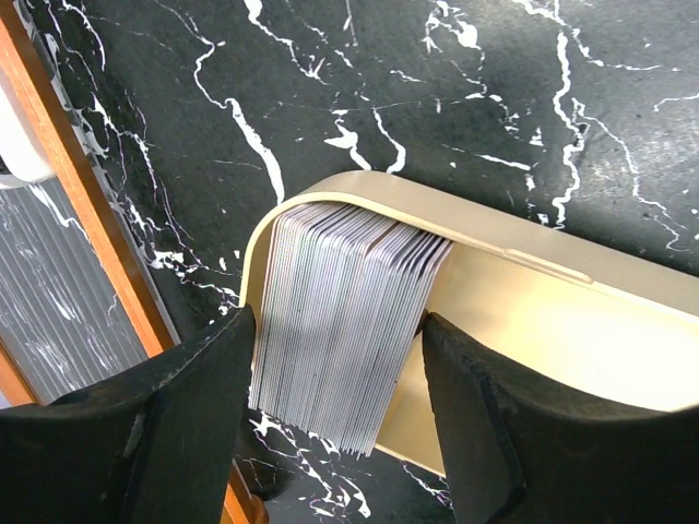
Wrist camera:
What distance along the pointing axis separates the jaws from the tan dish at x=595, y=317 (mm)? 9 mm
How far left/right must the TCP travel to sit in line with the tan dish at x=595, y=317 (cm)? right by 9.9 cm
